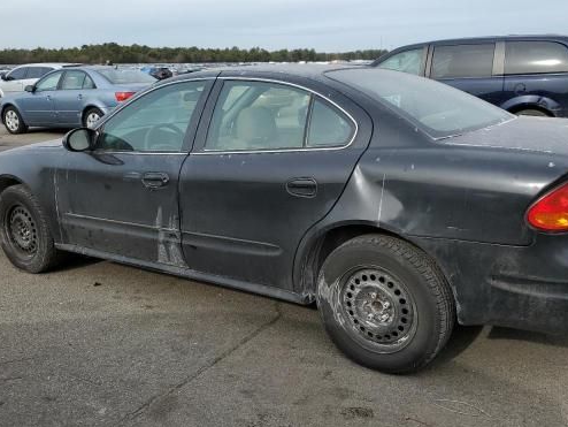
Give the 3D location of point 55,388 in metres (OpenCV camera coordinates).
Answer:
(-1.16, 0.89, 3.34)

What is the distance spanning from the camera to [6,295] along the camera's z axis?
4699 mm

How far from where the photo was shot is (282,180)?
11.6 feet

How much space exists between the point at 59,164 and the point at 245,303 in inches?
67.0

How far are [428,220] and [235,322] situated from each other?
5.09ft

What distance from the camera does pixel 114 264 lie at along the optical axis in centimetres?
532

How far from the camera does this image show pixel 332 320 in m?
3.48

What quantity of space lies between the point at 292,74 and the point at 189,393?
74.4 inches

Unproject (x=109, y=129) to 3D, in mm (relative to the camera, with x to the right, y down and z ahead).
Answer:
(-1210, -585, 4520)

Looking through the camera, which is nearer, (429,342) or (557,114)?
(429,342)

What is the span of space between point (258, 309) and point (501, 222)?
6.25 ft

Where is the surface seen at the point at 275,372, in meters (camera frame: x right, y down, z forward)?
(-0.04, 0.84, 3.42)

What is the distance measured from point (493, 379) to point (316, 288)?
103cm

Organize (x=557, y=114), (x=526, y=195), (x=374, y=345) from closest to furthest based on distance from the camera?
(x=526, y=195) → (x=374, y=345) → (x=557, y=114)

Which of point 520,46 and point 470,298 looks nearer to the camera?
point 470,298

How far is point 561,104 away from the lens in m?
8.43

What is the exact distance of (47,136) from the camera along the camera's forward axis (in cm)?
1460

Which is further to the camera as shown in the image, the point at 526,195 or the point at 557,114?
the point at 557,114

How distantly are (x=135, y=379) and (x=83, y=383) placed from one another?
0.85 feet

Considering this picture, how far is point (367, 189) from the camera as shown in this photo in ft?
10.6

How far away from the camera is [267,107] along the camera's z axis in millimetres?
3800

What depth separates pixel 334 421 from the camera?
2.94 metres

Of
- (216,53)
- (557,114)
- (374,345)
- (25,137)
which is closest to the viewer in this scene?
(374,345)
